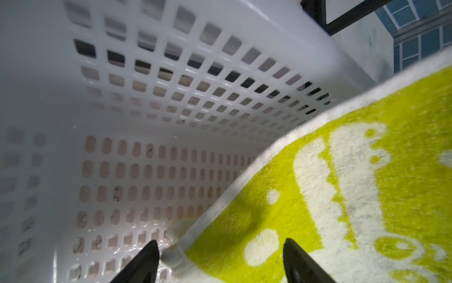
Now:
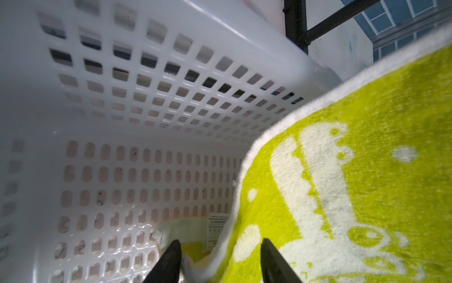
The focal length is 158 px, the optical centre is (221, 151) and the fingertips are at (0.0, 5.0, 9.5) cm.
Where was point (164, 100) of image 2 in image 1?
[183, 95]
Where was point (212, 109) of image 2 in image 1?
[232, 105]
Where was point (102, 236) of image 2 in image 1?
[118, 232]
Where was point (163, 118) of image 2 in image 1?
[181, 114]
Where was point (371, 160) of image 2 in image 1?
[412, 165]
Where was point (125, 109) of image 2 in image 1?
[144, 104]
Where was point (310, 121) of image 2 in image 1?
[344, 121]
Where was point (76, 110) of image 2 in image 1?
[95, 105]
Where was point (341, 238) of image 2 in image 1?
[366, 248]
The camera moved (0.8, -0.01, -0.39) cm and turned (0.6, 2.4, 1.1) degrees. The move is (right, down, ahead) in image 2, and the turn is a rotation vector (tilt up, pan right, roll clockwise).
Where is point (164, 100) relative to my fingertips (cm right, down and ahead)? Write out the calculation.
Same point in image 1: (183, 95)
Lens distortion: small
Without the rotation = (183, 95) rotated by (-0.6, -2.4, -1.1) degrees = (175, 97)
Parallax in x = 175 − 164 = 11 px
Pixels from centre = 175 − 221 = -46 px
Depth = (focal length × move right − pixels from centre × move ahead) / parallax = (158 × 0.8 − (-46) × (-0.39)) / 11 = (126.4 − 17.94) / 11 = 108.46 / 11 = 9.9 cm
Right of the camera ≈ -3.5 cm
Down from the camera ≈ -2.9 cm
From the fingertips = (right, down, depth) − fingertips = (-3.5, -2.9, 9.9) − (0.0, 5.0, 9.5) = (-3.5, -7.9, 0.4) cm
Would closing now pinch that exact spot? no
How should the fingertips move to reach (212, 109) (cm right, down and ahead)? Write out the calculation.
Same point in image 1: (232, 105)
Lens distortion: small
Without the rotation = (232, 105) rotated by (-0.6, -2.4, -1.1) degrees = (224, 107)
Parallax in x = 224 − 212 = 12 px
Pixels from centre = 224 − 221 = 3 px
Depth = (focal length × move right − pixels from centre × move ahead) / parallax = (158 × 0.8 − 3 × (-0.39)) / 12 = (126.4 − (-1.17)) / 12 = 127.57 / 12 = 10.6 cm
Right of the camera ≈ -0.6 cm
Down from the camera ≈ -2.6 cm
From the fingertips = (right, down, depth) − fingertips = (-0.6, -2.6, 10.6) − (0.0, 5.0, 9.5) = (-0.6, -7.6, 1.1) cm
Would closing now pinch that exact spot? no
